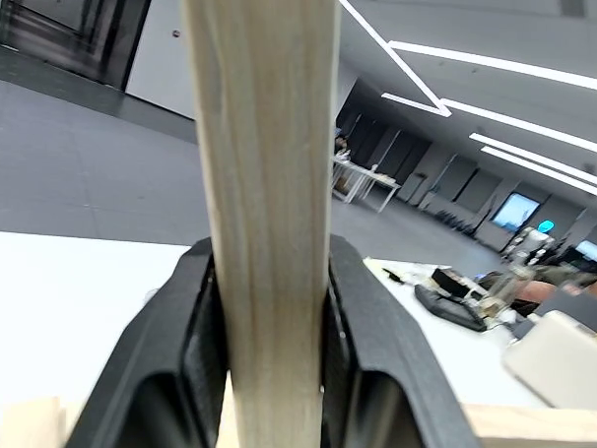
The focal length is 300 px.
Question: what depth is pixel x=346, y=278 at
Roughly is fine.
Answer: 7 centimeters

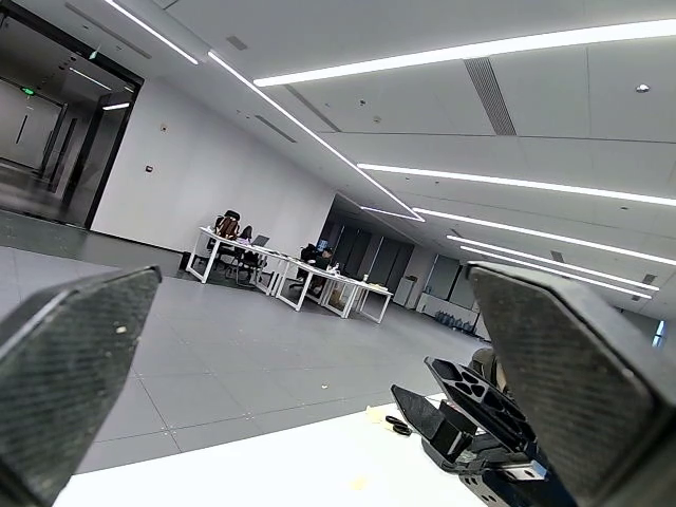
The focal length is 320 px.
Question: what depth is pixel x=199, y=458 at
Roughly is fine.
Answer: 48 centimeters

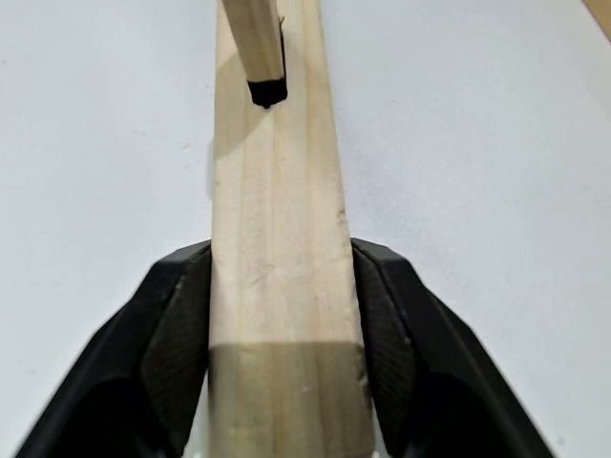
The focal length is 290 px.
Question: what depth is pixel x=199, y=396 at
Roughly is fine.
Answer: 7 centimeters

